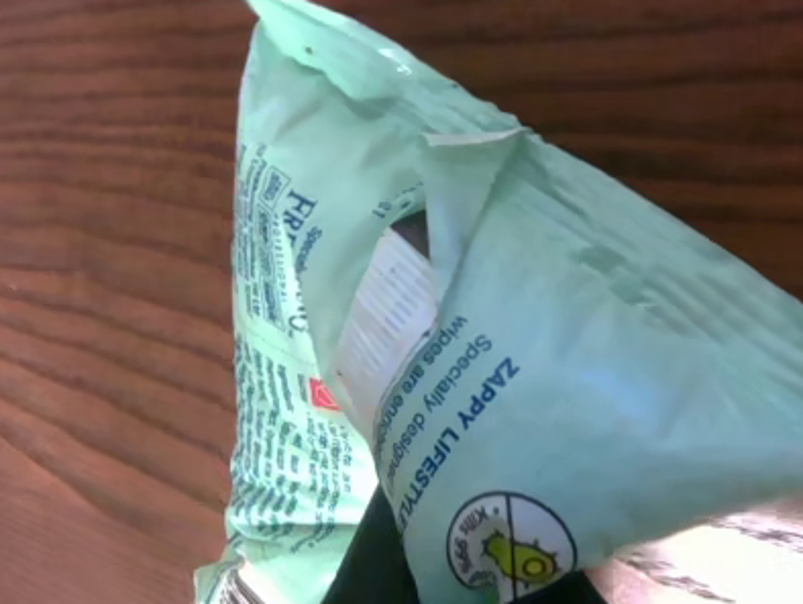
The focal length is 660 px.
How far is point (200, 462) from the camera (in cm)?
15.4
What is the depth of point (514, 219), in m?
0.067
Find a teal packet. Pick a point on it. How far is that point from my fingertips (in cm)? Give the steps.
Where the fingertips would meet: pixel (443, 524), depth ≈ 9.5 cm
Teal packet: pixel (598, 392), depth ≈ 5.9 cm
Forward = object depth - fingertip depth = 5.9 - 9.5 = -3.6 cm
Right of the fingertips ≈ 1.4 cm
Down from the fingertips ≈ -2.5 cm
Straight-line distance = √(forward² + right² + down²) = √((-3.6)² + 1.4² + (-2.5)²) = 4.6 cm
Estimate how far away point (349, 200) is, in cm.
7.8
